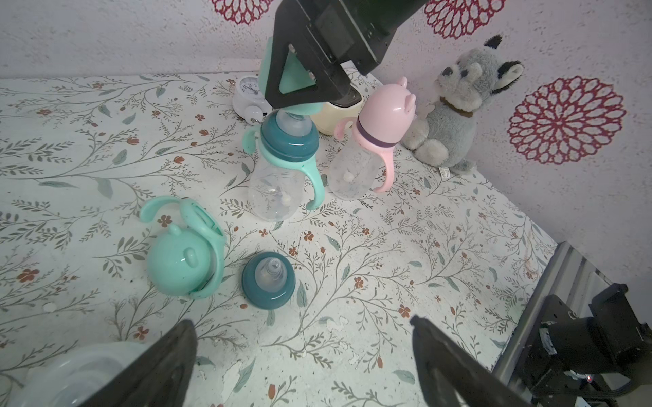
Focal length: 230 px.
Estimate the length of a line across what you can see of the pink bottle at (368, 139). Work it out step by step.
Real size ≈ 17.8 cm
Edge pixels: (349, 200), (386, 84)
Size in the image = √((386 − 349)² + (200 − 84)²) = 122 px
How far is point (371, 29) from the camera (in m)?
0.15
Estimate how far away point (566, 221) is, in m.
0.53
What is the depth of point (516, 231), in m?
0.51
